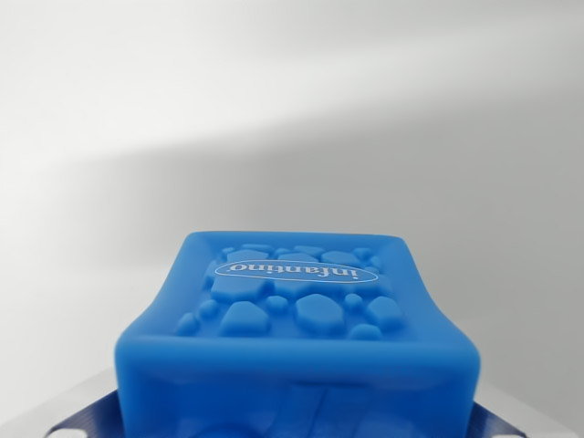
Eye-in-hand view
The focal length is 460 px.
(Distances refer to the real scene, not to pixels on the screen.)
What distance separates the point at (335, 32) from the point at (457, 56)?

3.8 cm

Give me the range from the camera to the point at (340, 77).

14.2 cm

What's the distance from my viewpoint to the point at (457, 56)?

14.0 cm

Estimate the camera's range to the point at (467, 307).

16.4 cm

Distance between the point at (535, 328) and the point at (431, 138) please

8.0 cm

Report the point-to-point distance between the point at (516, 308) and the point at (340, 77).

10.1 cm

the depth at the point at (431, 138)?

14.7 cm

Of the point at (335, 32) and the point at (535, 328), which is a longer way from the camera?

The point at (535, 328)

